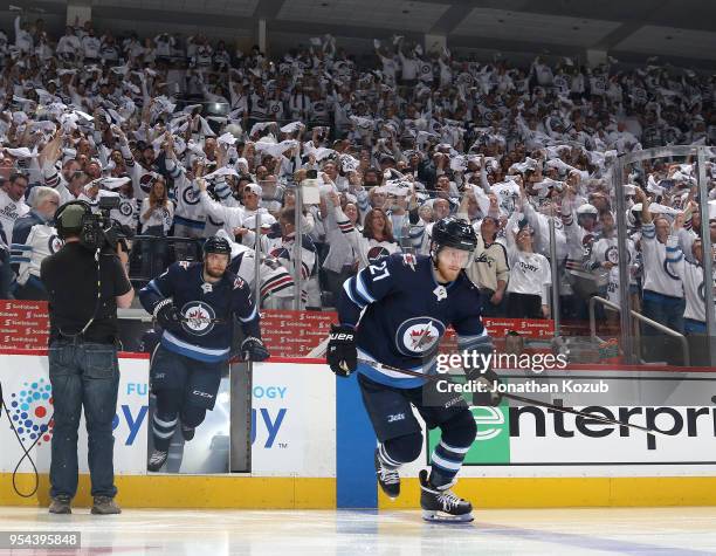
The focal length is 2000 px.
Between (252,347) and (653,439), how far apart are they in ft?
10.0

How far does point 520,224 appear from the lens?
16953mm

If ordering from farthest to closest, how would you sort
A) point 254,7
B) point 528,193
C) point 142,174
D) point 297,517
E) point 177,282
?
point 254,7
point 142,174
point 528,193
point 177,282
point 297,517

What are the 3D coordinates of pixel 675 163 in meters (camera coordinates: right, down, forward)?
(2.43, -0.88, 15.28)

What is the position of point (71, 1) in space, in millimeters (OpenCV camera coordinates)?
(-5815, -5613, 40594)

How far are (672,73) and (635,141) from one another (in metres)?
10.9

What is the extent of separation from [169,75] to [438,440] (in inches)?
911

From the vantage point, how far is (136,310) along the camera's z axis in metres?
15.0

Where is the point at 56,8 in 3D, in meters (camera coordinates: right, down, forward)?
(-6.11, -5.46, 40.53)

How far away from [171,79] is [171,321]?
23291mm

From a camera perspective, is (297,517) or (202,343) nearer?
(297,517)

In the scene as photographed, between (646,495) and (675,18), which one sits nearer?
(646,495)

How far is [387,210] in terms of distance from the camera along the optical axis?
16.8m

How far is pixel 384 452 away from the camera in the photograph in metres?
11.6

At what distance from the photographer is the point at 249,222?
16.1 meters

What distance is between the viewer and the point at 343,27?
45125 millimetres

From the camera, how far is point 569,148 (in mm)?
32094

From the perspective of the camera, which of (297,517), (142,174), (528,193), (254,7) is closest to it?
(297,517)

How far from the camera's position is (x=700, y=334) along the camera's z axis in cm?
1477

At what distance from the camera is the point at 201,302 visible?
14.0m

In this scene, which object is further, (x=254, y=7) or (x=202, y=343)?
(x=254, y=7)

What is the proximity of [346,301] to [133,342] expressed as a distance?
3.48 m

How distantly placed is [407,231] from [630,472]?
10.4ft
